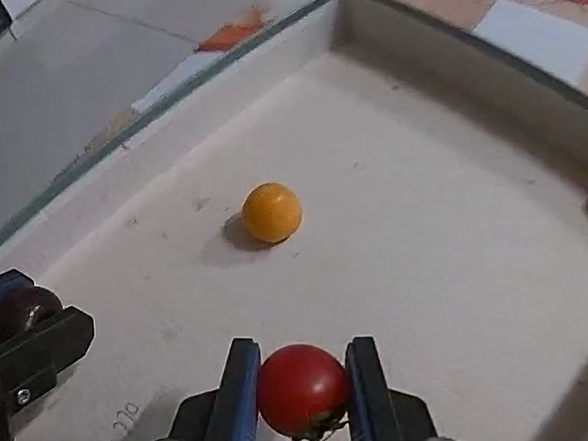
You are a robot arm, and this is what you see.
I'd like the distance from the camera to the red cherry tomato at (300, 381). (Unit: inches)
4.3 in
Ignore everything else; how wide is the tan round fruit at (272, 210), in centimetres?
2.3 cm
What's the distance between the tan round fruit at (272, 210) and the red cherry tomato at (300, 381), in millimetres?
88 mm
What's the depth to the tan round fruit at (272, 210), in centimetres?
18.8 cm
